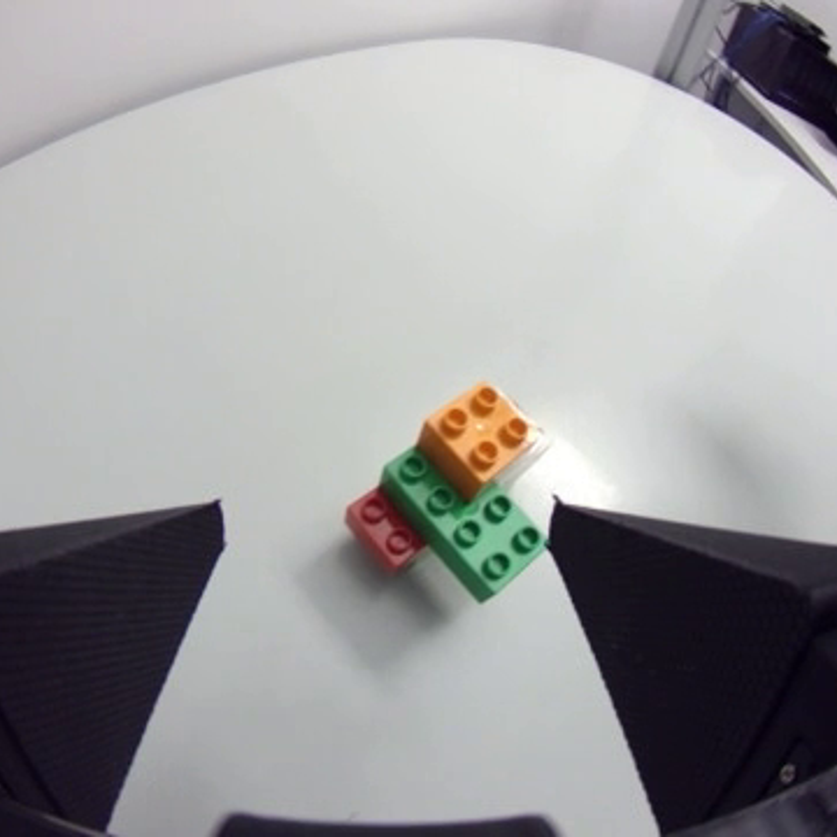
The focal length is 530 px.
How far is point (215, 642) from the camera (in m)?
0.20
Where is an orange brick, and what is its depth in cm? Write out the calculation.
Position in the image: (477, 431)
Edge pixels: (437, 469), (512, 403)
Apparent size = √((512 − 437)² + (469 − 403)²) = 100 px
Real size ≈ 3.7 cm
Distance = focal length × real size ÷ apparent size = 530 × 3.7 ÷ 100 = 19.6 cm
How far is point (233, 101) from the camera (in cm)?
45.3
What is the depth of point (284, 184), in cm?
37.7
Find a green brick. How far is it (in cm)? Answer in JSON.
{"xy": [482, 535], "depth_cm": 18.1}
